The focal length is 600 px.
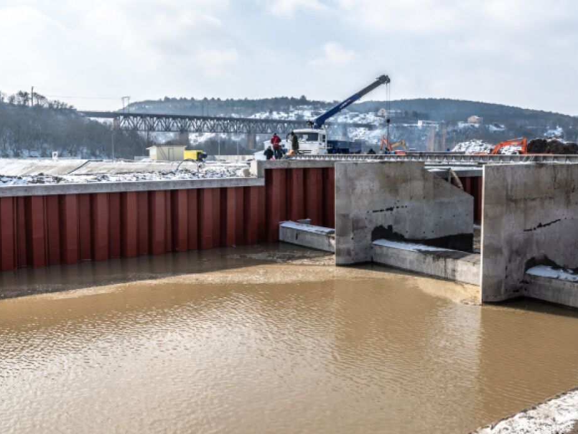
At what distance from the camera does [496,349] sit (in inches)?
281

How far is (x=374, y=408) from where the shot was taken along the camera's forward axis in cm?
551

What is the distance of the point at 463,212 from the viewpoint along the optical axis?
1394 centimetres

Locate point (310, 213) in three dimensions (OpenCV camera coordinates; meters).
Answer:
(0.62, -0.09, 16.85)

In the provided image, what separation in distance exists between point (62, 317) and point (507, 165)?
6.98 metres

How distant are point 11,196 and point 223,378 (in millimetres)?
7610

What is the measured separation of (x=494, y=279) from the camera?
9022mm

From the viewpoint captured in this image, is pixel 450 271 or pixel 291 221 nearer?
pixel 450 271

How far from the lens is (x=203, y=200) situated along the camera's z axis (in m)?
14.7

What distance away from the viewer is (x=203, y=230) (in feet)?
48.0

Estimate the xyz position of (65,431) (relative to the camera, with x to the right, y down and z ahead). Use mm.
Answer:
(-1898, 1823, 5199)

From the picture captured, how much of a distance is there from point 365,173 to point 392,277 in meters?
2.39

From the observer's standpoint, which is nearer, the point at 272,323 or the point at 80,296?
the point at 272,323

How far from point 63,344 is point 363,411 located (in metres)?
3.99

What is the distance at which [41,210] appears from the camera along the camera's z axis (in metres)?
12.3

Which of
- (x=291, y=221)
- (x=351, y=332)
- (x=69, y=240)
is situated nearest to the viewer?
(x=351, y=332)

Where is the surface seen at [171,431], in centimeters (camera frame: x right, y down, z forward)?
(-99, 182, 514)

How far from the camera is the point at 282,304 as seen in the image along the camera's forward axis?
9.32 meters

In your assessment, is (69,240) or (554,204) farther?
(69,240)

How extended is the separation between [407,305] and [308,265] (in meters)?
3.55

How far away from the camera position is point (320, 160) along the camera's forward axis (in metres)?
17.4

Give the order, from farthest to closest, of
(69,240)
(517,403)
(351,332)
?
1. (69,240)
2. (351,332)
3. (517,403)

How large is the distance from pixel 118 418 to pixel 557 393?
13.8ft
